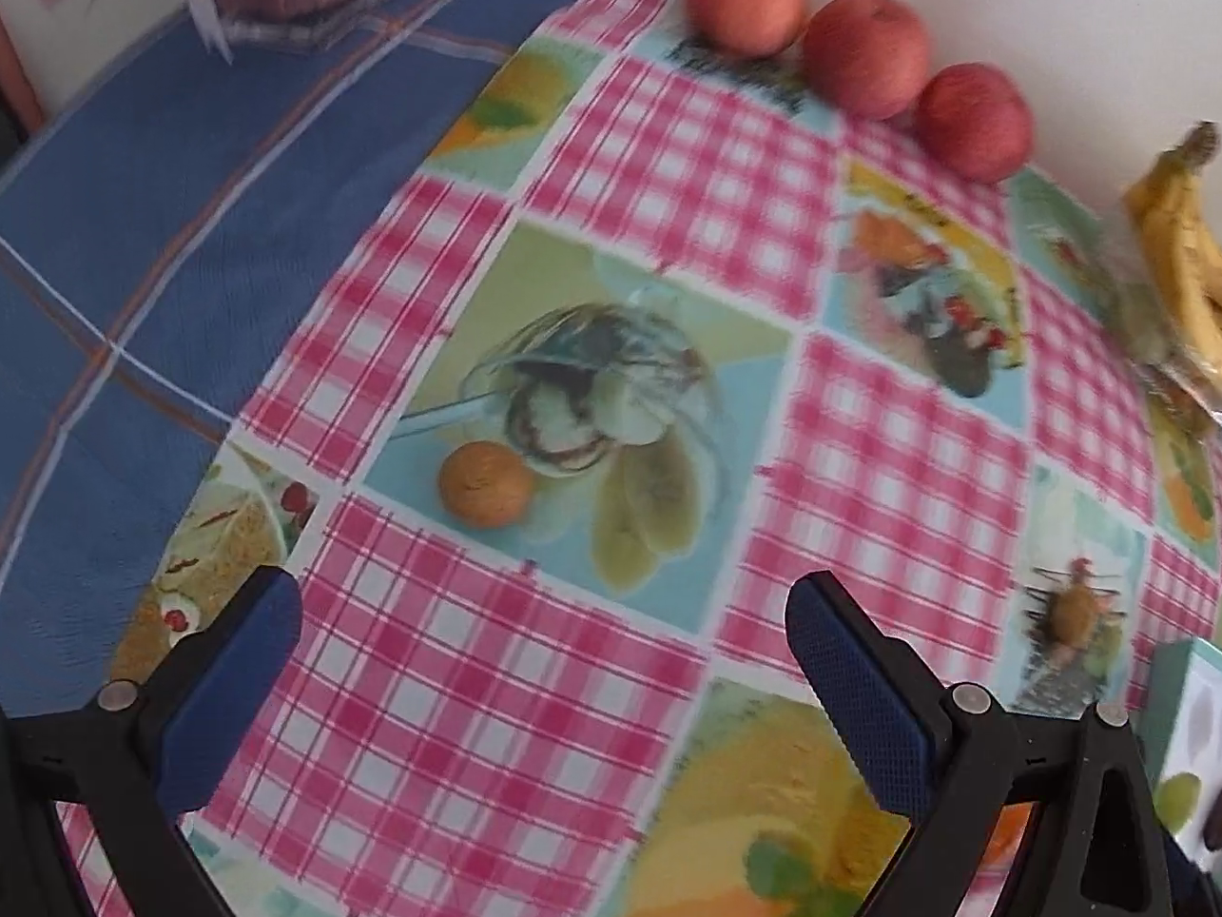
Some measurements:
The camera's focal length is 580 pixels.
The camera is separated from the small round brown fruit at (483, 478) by 15.6 centimetres.
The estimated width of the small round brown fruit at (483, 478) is 2.7 centimetres.
